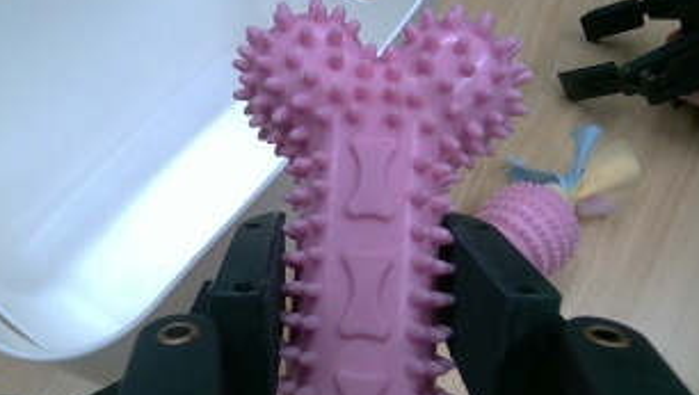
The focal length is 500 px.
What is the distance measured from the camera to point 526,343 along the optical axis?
74mm

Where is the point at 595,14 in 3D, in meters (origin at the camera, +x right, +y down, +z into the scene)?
(0.189, -0.141, 0.406)

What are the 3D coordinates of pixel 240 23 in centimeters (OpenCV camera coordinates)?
(-8.0, -12.6, 36.3)

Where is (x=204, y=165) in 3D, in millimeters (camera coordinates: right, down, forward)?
(-100, -22, 336)

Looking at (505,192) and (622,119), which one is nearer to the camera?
(505,192)

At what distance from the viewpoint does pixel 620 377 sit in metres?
0.06

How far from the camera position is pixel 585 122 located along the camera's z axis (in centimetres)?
37.9

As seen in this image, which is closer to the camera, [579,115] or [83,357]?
[83,357]

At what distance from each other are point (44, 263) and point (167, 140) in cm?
11.4

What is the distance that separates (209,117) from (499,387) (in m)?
0.32

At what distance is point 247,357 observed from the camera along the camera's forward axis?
0.07m

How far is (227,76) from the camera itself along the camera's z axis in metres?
0.37

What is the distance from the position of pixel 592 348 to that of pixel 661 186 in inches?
13.30

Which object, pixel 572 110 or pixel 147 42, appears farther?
pixel 572 110

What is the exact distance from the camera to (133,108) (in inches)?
13.17

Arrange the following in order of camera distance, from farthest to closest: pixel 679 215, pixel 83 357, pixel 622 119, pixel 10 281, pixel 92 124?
1. pixel 622 119
2. pixel 679 215
3. pixel 92 124
4. pixel 10 281
5. pixel 83 357

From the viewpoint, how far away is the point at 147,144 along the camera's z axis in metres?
0.34

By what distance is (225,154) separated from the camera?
342 mm

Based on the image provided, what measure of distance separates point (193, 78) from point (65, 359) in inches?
10.45

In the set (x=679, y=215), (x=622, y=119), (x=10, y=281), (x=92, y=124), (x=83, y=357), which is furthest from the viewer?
(x=622, y=119)

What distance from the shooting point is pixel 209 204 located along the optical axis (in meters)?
0.32

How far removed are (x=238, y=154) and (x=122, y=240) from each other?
9.7 centimetres

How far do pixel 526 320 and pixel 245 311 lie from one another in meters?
0.04
